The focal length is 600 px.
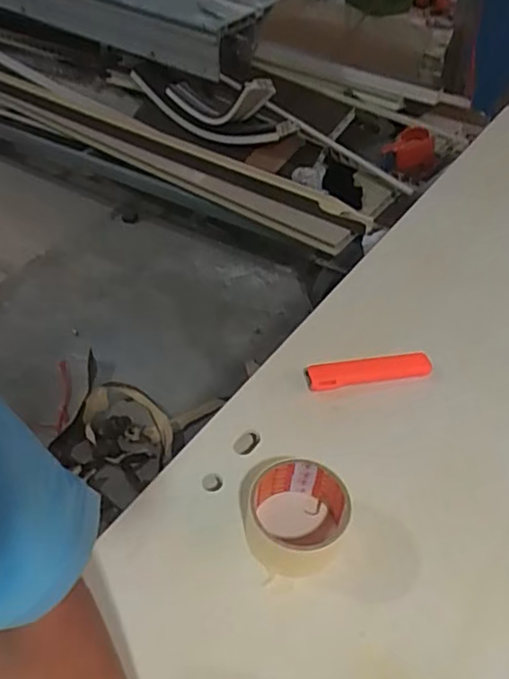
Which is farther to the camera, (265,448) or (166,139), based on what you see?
(166,139)

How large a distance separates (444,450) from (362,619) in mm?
190

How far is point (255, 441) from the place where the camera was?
61.8cm

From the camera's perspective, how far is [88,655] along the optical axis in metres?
0.35

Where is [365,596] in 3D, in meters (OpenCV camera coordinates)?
(0.092, 0.214, 0.501)

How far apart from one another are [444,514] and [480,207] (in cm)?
53.7

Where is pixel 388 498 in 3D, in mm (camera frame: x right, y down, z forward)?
(123, 147, 556)

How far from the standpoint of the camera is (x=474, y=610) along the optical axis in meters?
0.50

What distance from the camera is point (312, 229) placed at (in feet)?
5.64

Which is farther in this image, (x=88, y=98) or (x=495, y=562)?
(x=88, y=98)

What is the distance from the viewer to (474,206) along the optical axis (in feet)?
2.99

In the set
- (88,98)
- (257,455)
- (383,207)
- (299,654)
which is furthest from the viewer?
(88,98)

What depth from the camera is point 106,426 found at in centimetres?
161.7

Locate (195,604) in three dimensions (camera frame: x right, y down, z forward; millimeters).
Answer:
(-48, 214, 486)

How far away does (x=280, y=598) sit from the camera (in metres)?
0.50

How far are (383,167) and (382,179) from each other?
0.04 m

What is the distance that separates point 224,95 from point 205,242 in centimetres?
53.1

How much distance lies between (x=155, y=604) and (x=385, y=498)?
0.734 feet

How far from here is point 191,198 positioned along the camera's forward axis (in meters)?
2.00

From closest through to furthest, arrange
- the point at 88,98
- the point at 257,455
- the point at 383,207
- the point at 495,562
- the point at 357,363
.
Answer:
1. the point at 495,562
2. the point at 257,455
3. the point at 357,363
4. the point at 383,207
5. the point at 88,98

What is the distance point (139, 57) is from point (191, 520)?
187.2cm

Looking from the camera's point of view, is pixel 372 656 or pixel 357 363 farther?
pixel 357 363

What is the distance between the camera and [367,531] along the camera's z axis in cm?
53.6
